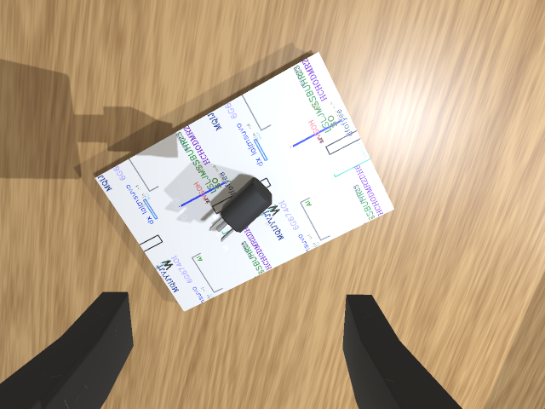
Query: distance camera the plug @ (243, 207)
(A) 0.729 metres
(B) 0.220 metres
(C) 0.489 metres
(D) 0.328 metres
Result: (D)
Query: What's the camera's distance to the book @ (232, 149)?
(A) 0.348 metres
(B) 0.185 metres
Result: (A)
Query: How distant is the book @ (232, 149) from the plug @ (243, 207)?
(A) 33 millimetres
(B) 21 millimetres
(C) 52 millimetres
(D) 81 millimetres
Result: (C)
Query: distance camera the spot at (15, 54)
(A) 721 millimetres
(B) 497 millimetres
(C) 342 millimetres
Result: (C)
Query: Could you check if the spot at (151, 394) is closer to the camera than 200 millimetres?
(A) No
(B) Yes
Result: (A)
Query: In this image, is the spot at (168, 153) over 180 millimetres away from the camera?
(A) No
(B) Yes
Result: (B)
